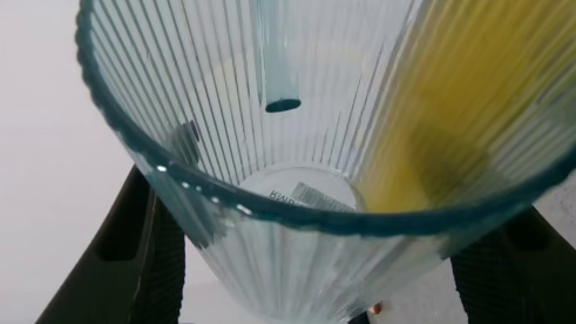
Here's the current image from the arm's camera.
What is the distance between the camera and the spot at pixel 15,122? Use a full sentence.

The camera sees the spot at pixel 15,122 at a depth of 0.460 metres.

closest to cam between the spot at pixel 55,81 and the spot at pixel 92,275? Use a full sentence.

In the comparison between the spot at pixel 55,81 and the spot at pixel 92,275, the closer to the camera is the spot at pixel 92,275.

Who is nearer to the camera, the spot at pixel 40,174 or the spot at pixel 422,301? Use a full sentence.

Checking the spot at pixel 40,174 against the spot at pixel 422,301, the one with less depth is the spot at pixel 40,174.

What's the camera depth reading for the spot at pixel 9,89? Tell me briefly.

The depth of the spot at pixel 9,89 is 0.433 metres.

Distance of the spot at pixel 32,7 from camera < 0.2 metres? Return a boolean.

False

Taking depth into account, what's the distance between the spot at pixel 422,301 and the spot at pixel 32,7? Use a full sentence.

The distance from the spot at pixel 422,301 to the spot at pixel 32,7 is 0.669 metres.

